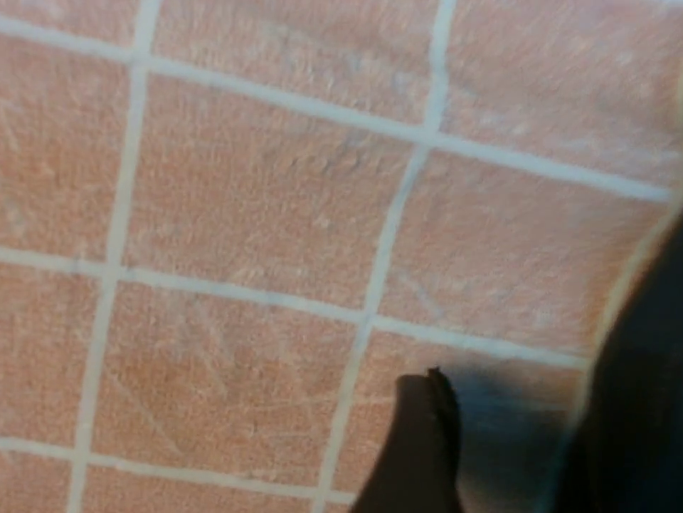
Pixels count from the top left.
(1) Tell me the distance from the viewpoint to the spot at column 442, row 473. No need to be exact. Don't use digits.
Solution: three inches
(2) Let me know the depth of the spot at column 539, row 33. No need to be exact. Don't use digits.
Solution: five inches
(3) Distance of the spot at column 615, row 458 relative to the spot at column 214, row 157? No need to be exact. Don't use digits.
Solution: four inches
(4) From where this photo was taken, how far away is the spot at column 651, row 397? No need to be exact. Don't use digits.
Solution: five inches
